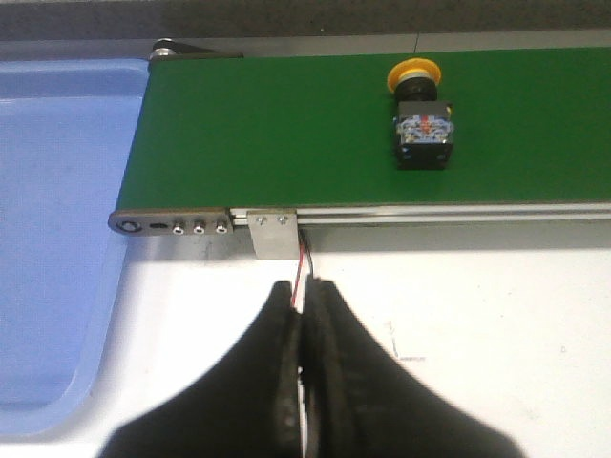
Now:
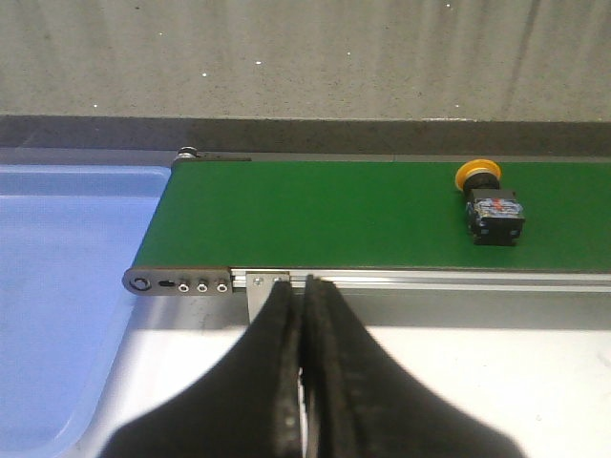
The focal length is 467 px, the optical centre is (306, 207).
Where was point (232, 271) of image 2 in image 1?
[231, 211]
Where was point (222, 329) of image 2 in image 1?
[227, 259]
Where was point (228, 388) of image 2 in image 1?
on the gripper
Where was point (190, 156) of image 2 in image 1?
[169, 52]
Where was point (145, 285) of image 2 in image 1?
[135, 227]
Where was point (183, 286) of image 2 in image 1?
[178, 229]
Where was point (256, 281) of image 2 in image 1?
[259, 221]
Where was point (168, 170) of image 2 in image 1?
[145, 65]
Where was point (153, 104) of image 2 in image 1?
out of view
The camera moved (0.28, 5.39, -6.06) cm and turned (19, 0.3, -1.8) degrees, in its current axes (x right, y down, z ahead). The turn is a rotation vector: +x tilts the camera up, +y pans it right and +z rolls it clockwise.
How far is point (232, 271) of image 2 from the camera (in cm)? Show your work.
In image 1: (231, 211)
Lens distortion: small
Without the rotation = (231, 211) rotated by (-19, -0.3, 1.8) degrees = (221, 370)
Shift in y = 370 - 271 = 99 px
Pixels from centre = 370 - 207 = 163 px
Depth = (focal length * move down - pixels from centre * move ahead) / shift = (467 * 5.39 - 163 * (-6.06)) / 99 = (2517.13 - (-987.78)) / 99 = 3504.91 / 99 = 35.4 cm
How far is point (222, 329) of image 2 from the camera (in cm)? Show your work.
In image 1: (227, 259)
Lens distortion: small
Without the rotation = (227, 259) rotated by (-19, -0.3, 1.8) degrees = (212, 425)
Shift in y = 425 - 329 = 96 px
Pixels from centre = 425 - 207 = 218 px
Depth = (focal length * move down - pixels from centre * move ahead) / shift = (467 * 5.39 - 218 * (-6.06)) / 96 = (2517.13 - (-1321.08)) / 96 = 3838.21 / 96 = 40.0 cm
